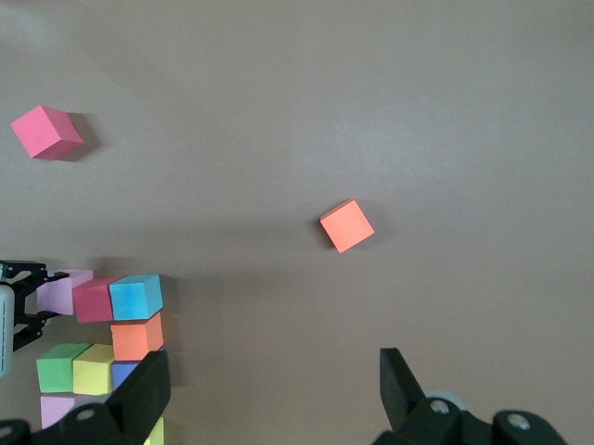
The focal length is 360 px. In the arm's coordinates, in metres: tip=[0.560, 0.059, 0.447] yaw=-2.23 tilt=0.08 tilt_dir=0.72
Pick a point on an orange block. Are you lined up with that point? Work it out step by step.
Orange block: pixel (345, 222)
Going straight down, the gripper lands at: (310, 231)
Error right in the picture ≈ 0.057 m
Error up in the picture ≈ 0.021 m
Picture right, in the arm's axes = (cos(yaw), sin(yaw)) = (cos(-2.23), sin(-2.23)) = (-0.612, -0.790)
Picture up, in the arm's axes = (-sin(yaw), cos(yaw)) = (0.790, -0.612)
Move = error right × picture right + error up × picture up = 0.057 × (-0.612, -0.790) + 0.021 × (0.790, -0.612) = (-0.018, -0.058) m
Goal = tip + move = (0.560, 0.059) + (-0.018, -0.058) = (0.542, 0.001) m
Length of the move = √((-0.018)² + (-0.058)²) = 0.061 m
Lined up (within 0.02 m)? 0.061 ≥ 0.02, so no
